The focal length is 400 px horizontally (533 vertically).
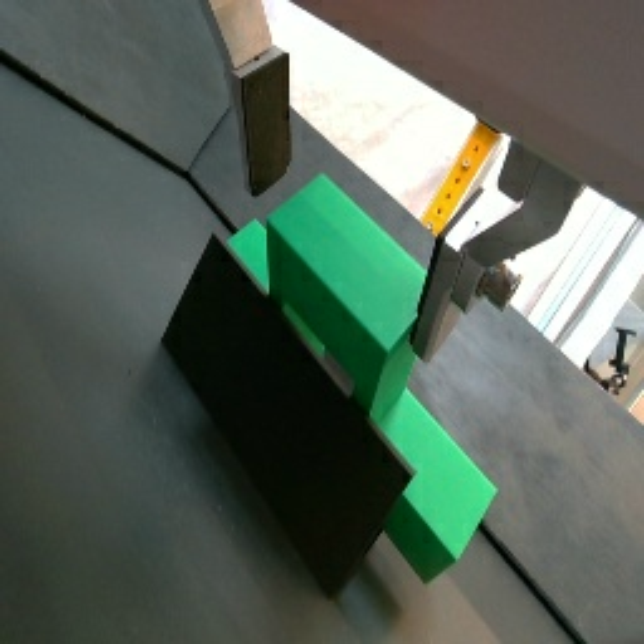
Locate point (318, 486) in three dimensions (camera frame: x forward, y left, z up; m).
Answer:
(0.152, -0.001, -0.047)

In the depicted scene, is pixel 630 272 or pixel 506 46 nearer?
pixel 506 46

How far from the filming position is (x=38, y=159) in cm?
24.0

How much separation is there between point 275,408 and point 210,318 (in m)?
0.046

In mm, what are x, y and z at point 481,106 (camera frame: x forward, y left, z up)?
(69, -30, 29)

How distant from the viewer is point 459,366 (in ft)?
1.340

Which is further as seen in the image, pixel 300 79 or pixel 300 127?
pixel 300 79

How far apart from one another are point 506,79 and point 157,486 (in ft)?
0.412

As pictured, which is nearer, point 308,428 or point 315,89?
point 308,428

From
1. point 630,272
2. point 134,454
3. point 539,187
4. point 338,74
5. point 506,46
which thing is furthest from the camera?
point 338,74

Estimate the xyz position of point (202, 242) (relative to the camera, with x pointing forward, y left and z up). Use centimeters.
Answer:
(35.9, 10.2, 5.6)

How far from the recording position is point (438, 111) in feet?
1.985

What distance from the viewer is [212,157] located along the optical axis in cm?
52.8

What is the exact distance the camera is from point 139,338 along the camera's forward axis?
0.181 meters

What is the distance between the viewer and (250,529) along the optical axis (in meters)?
0.144

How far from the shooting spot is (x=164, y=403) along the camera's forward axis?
16.0 centimetres

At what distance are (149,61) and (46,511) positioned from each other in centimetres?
45.4

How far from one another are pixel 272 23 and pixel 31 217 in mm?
600

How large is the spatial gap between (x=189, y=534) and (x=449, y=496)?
0.332ft

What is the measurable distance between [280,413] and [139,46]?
419 mm

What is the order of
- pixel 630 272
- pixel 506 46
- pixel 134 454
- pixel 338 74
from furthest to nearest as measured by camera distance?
pixel 338 74 → pixel 630 272 → pixel 134 454 → pixel 506 46

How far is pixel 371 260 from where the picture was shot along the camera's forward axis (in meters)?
0.140

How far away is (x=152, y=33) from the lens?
452 millimetres
